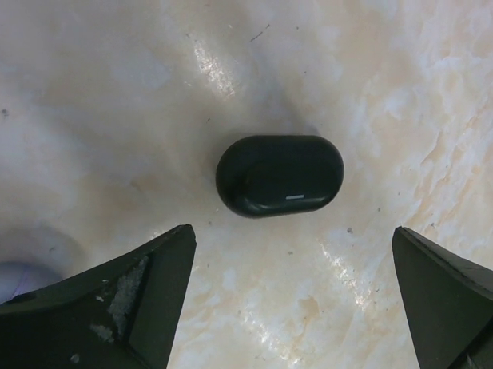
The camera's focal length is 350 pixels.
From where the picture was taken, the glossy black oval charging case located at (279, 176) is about sixteen centimetres away.
